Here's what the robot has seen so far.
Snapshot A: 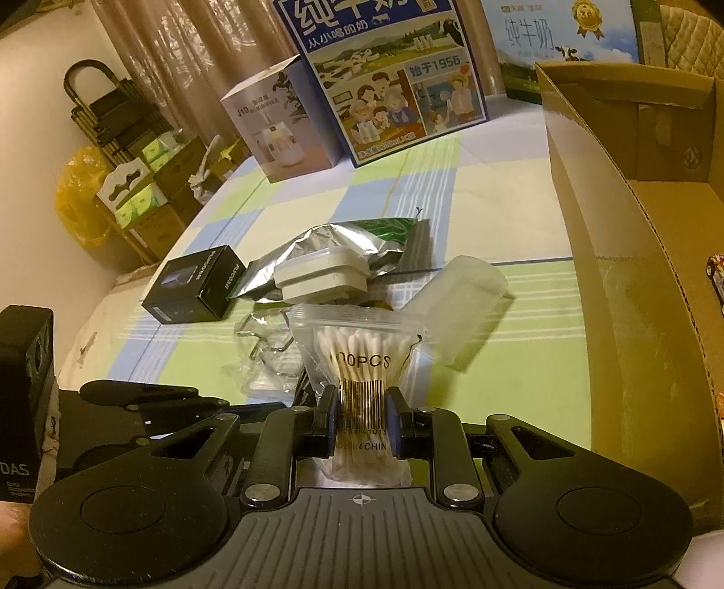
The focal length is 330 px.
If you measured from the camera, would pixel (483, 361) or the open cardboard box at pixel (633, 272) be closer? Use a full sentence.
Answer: Looking at pixel (483, 361) and the open cardboard box at pixel (633, 272), the camera sits closer to the open cardboard box at pixel (633, 272).
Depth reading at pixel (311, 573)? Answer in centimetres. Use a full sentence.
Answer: As far as I can tell, pixel (311, 573) is 3.8 centimetres from the camera.
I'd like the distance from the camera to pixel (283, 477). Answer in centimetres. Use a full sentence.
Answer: Pixel (283, 477) appears at a camera distance of 6.3 centimetres.
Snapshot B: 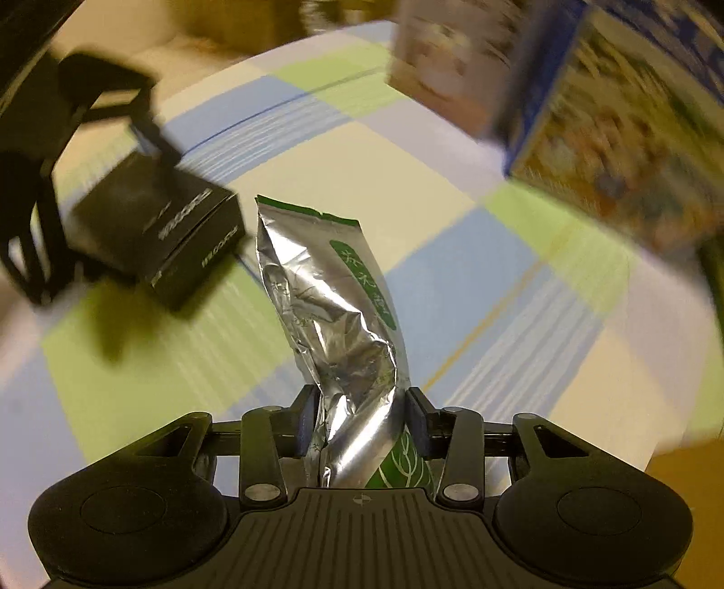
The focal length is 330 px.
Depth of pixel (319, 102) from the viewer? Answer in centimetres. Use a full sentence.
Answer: Pixel (319, 102) lies at roughly 28.5 centimetres from the camera.
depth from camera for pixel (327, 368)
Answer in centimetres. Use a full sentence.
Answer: From the viewpoint of this photo, pixel (327, 368) is 12.8 centimetres away.
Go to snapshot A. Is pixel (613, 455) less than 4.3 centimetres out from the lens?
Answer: No.
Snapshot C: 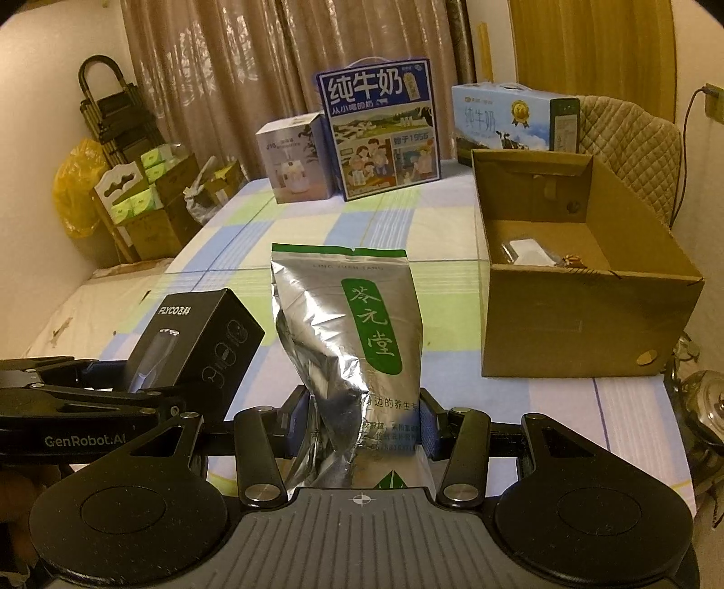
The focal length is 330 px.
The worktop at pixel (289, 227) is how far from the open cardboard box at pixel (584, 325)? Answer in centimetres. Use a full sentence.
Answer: The real-world distance between the open cardboard box at pixel (584, 325) and the worktop at pixel (289, 227) is approximately 54.8 centimetres.
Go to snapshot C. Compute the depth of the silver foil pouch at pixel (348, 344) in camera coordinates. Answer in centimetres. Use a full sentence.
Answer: The distance from the camera to the silver foil pouch at pixel (348, 344) is 12.8 centimetres.
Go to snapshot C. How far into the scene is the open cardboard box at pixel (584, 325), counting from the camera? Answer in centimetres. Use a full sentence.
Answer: The open cardboard box at pixel (584, 325) has a depth from the camera of 24.2 centimetres.
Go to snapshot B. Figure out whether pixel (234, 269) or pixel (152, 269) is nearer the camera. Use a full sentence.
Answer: Of pixel (152, 269) and pixel (234, 269), the shallower in depth is pixel (152, 269).
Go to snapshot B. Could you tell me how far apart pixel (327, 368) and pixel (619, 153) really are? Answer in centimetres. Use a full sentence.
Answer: The Euclidean distance from pixel (327, 368) to pixel (619, 153) measures 26.6 centimetres.
